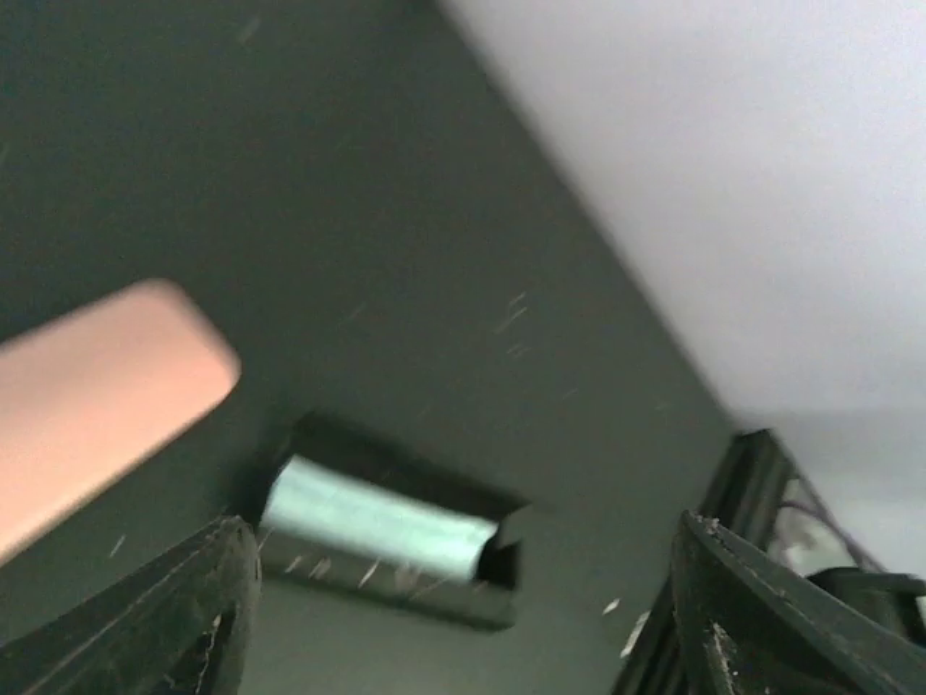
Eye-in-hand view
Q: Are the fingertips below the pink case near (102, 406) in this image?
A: yes
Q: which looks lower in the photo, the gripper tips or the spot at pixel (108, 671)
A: the spot at pixel (108, 671)
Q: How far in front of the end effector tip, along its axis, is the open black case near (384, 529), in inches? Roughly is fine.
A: 7
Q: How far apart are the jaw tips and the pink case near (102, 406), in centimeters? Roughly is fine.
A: 22
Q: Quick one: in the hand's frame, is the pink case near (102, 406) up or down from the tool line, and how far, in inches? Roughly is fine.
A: 2 down
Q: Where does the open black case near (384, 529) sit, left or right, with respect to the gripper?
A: left
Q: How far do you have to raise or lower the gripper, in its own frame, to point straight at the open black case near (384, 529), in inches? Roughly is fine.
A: 6 down
